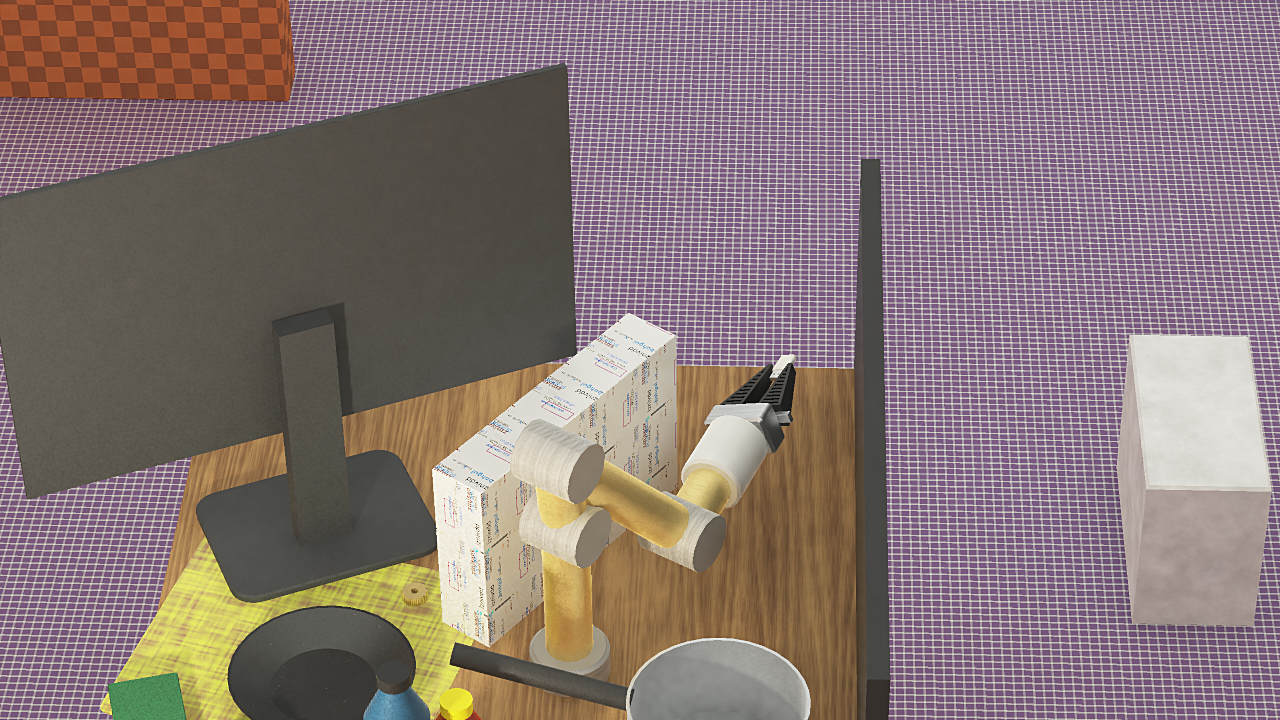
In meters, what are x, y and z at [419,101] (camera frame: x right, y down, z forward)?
(-0.207, -0.242, 3.198)

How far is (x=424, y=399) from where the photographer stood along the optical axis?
11.906 ft

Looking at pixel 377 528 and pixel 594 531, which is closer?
pixel 594 531

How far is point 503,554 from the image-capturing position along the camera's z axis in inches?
129.25

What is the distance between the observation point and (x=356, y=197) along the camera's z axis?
3235 millimetres

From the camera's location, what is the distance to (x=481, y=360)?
3417mm

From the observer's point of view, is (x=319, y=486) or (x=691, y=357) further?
(x=691, y=357)

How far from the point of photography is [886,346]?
5017 millimetres

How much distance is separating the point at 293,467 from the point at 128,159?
2137 millimetres

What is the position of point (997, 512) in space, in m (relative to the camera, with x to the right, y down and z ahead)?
(0.496, 0.211, 4.729)

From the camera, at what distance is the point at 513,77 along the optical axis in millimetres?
3226

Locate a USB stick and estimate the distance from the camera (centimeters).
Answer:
[782, 365], 346.7 centimeters

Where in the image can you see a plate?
(315,664)

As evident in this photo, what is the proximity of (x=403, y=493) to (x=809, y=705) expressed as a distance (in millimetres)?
570

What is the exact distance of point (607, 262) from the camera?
5.185 meters

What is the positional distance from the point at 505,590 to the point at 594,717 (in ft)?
0.515

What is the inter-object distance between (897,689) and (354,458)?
1.166 metres

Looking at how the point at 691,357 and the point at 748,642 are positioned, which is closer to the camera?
the point at 748,642

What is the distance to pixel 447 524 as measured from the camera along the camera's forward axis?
10.718 feet
